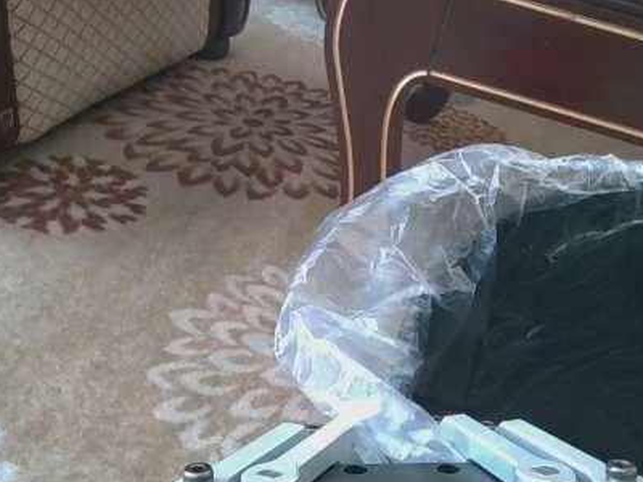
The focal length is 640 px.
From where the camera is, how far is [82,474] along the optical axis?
55.6 cm

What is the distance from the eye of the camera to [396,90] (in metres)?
0.694

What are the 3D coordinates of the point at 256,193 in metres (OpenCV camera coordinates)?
(-0.103, -0.075, 1.024)

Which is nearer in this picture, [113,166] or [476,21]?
[476,21]

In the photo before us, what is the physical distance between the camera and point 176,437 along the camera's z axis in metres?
0.605

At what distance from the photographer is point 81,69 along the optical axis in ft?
3.257

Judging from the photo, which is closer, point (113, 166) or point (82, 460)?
point (82, 460)

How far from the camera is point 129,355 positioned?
683 mm

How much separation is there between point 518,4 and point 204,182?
0.572 metres

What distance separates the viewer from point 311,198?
1.041 m

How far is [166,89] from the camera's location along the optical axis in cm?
129.3

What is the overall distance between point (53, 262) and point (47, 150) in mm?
291

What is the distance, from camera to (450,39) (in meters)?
0.650

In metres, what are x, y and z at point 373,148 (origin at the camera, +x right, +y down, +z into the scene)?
(0.061, -0.106, 0.736)

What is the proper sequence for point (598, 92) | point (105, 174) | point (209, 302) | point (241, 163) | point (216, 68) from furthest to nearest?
1. point (216, 68)
2. point (241, 163)
3. point (105, 174)
4. point (209, 302)
5. point (598, 92)

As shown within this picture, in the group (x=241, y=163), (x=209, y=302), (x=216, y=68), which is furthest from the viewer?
(x=216, y=68)

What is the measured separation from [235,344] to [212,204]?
306 millimetres

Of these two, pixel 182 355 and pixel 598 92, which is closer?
pixel 598 92

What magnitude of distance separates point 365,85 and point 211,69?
2.690 feet

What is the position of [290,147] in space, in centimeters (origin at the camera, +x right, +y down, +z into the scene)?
(-5.7, -17.4, 118.9)

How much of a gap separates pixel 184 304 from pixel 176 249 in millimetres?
113

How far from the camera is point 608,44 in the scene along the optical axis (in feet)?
1.990

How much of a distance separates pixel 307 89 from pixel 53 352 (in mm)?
946
